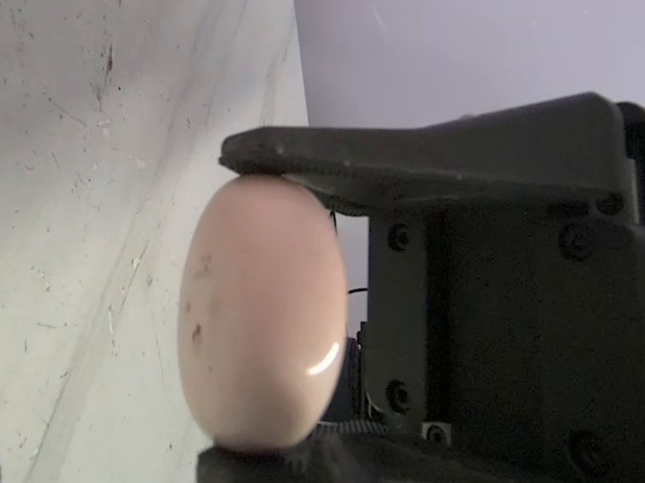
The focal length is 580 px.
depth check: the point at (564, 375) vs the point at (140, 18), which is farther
point at (140, 18)
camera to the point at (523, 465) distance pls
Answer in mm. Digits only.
157
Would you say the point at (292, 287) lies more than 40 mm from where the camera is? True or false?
True.
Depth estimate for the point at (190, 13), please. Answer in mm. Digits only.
349
